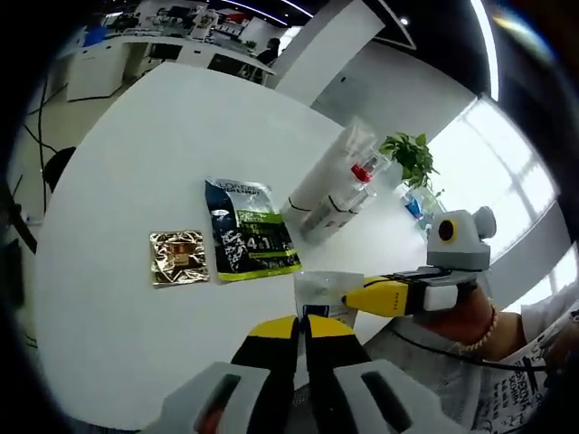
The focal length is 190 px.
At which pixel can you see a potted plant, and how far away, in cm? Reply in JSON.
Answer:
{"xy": [412, 154], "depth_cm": 88.7}

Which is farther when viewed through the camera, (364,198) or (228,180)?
(228,180)

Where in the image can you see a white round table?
[118, 181]

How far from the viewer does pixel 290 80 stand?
1.996m

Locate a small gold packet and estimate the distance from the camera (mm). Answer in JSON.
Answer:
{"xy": [178, 257], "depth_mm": 172}

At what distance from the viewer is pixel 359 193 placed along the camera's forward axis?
0.782 ft

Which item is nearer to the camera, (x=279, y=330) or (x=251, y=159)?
(x=279, y=330)

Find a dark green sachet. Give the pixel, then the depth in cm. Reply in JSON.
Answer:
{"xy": [246, 228], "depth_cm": 24.3}

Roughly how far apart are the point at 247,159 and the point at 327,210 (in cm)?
19.3

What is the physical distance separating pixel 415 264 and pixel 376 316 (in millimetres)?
367

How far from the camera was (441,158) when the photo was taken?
1792mm

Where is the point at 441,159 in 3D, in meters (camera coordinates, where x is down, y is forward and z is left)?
(-0.870, 1.784, -1.808)

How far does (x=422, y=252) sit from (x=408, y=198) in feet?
1.258

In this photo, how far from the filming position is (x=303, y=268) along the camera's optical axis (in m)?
0.266

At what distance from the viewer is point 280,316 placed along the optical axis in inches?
8.10

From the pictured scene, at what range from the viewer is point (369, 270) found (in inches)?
14.18

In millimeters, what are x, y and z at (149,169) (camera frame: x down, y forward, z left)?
(-84, 202, 211)

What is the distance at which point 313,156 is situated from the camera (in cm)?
52.8

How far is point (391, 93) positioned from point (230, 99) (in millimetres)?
2753

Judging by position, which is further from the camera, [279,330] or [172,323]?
[172,323]

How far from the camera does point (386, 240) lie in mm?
499
